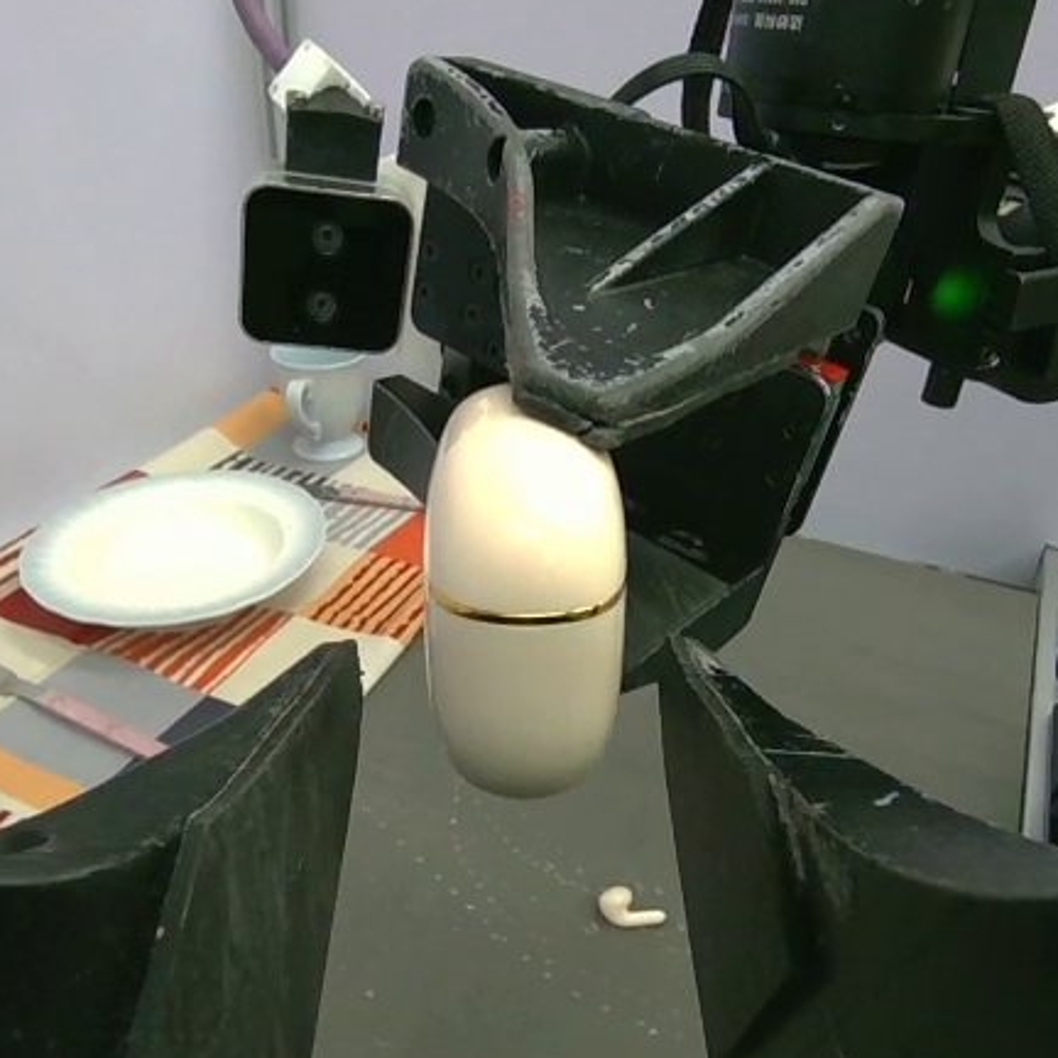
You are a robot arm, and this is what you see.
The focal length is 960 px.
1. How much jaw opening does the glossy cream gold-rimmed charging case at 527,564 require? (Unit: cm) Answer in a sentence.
The real-world width of the glossy cream gold-rimmed charging case at 527,564 is close to 2.2 centimeters.
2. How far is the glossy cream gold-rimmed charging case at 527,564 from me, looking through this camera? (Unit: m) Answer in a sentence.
The camera is separated from the glossy cream gold-rimmed charging case at 527,564 by 0.104 meters.
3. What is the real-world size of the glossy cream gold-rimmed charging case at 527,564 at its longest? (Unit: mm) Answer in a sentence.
Judging from the image, the glossy cream gold-rimmed charging case at 527,564 is about 46 millimeters long.
